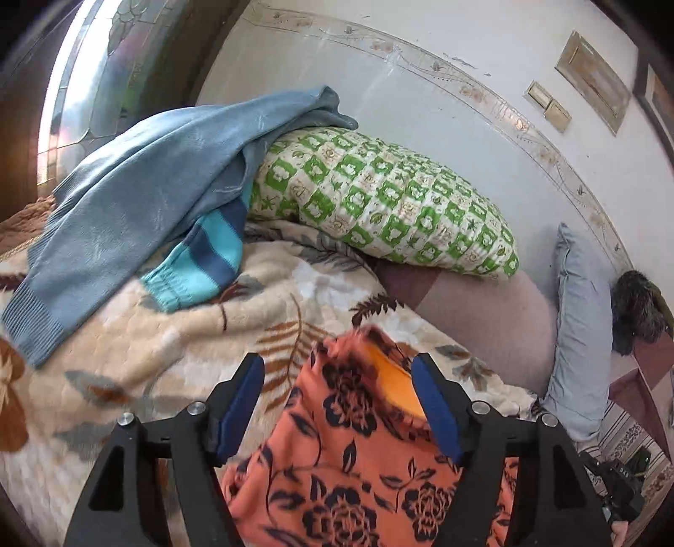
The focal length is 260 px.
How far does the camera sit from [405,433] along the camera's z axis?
0.25 meters

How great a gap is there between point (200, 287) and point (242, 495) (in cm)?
22.3

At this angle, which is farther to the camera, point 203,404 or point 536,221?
point 536,221

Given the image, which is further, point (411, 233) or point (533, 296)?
point (533, 296)

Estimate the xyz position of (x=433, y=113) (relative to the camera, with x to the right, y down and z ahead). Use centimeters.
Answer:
(28.1, -50.9, 58.1)

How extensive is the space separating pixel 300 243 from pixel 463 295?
0.33 meters

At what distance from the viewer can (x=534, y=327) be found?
19.15 inches

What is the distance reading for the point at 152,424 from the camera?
6.3 cm

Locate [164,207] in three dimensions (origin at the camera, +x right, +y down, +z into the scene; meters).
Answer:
(-0.218, -0.104, 0.264)

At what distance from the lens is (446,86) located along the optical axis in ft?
1.72

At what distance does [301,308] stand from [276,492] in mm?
227

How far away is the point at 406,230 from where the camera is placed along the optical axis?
38.3 centimetres

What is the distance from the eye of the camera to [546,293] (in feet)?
2.27

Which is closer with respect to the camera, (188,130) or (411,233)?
(188,130)

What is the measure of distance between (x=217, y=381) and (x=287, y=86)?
34.50 inches

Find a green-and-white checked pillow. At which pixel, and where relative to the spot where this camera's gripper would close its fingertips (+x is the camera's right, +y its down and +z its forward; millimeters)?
[388, 202], offset (81, -169, 246)

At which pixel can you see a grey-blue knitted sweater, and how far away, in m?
(139,202), 0.243 m

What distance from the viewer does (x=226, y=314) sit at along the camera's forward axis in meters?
0.26

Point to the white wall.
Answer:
[421,63]

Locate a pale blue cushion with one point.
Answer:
(581, 344)

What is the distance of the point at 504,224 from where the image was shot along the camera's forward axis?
1.431ft
